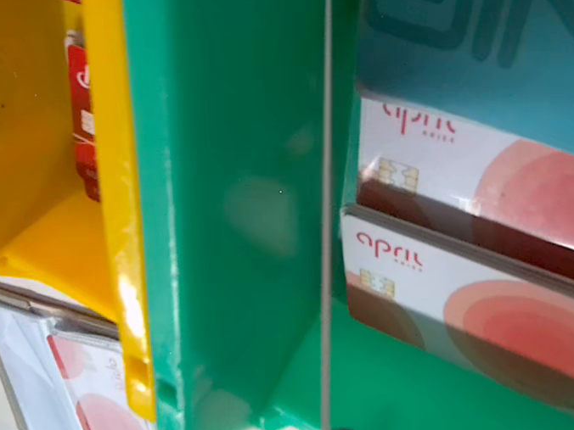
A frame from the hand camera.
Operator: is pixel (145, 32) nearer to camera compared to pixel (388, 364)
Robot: Yes
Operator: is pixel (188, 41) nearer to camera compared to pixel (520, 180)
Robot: Yes
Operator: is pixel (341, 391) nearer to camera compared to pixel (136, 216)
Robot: No
